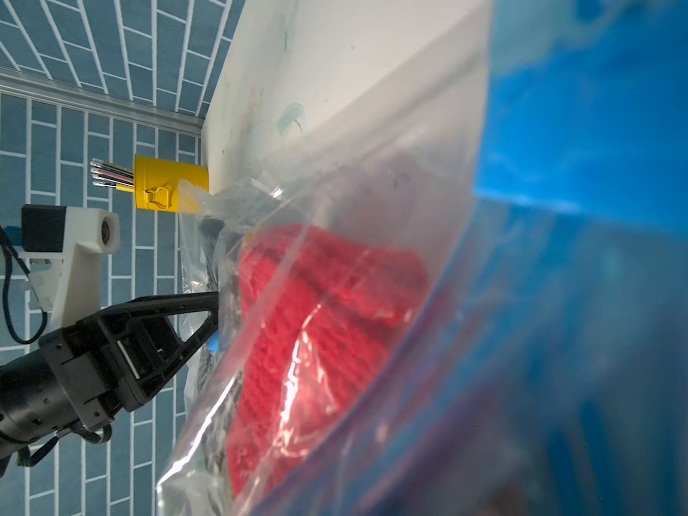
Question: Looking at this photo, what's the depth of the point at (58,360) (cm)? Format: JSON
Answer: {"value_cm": 18}

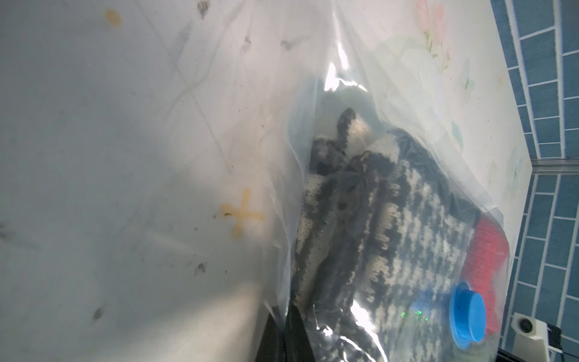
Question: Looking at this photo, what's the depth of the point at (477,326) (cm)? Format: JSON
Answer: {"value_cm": 17}

